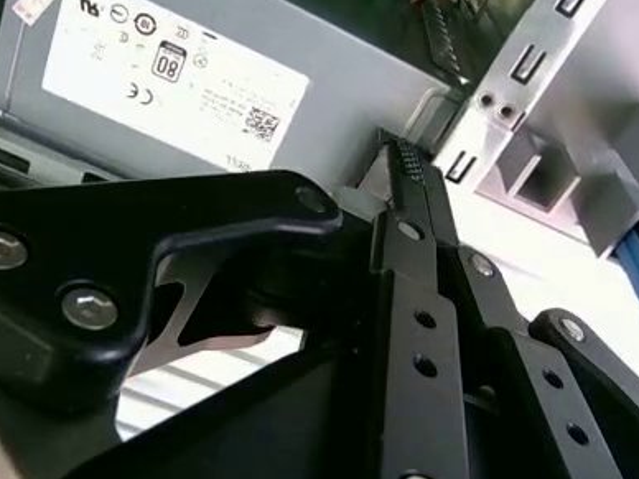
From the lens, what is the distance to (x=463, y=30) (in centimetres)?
26.1

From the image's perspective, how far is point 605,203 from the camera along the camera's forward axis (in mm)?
374

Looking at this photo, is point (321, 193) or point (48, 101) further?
point (48, 101)

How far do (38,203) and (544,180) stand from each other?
1.029ft

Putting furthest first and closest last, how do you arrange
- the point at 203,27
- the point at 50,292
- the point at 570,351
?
the point at 203,27 > the point at 570,351 > the point at 50,292

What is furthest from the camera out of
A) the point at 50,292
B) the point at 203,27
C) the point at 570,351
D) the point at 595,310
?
the point at 595,310

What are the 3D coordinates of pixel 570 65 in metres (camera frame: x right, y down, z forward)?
(0.136, -0.094, 0.343)

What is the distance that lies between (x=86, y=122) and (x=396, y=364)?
0.170 meters

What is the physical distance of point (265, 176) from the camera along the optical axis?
0.119m

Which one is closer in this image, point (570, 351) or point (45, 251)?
point (45, 251)

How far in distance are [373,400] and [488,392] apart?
0.101 ft

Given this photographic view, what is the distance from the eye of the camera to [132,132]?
22.0cm

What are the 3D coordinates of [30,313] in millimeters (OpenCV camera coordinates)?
(-32, 8, 74)

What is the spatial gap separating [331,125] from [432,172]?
0.200 feet

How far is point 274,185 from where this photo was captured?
4.63 inches

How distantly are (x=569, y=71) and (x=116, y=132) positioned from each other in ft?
0.805

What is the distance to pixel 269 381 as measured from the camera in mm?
84

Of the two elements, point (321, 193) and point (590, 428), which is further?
point (321, 193)

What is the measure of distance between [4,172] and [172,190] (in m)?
0.144

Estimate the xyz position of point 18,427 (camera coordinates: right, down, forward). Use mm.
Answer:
(-33, 21, 74)

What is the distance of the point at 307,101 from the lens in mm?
209

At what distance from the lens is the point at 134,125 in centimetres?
21.8

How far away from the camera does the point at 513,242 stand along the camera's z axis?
41.5 centimetres
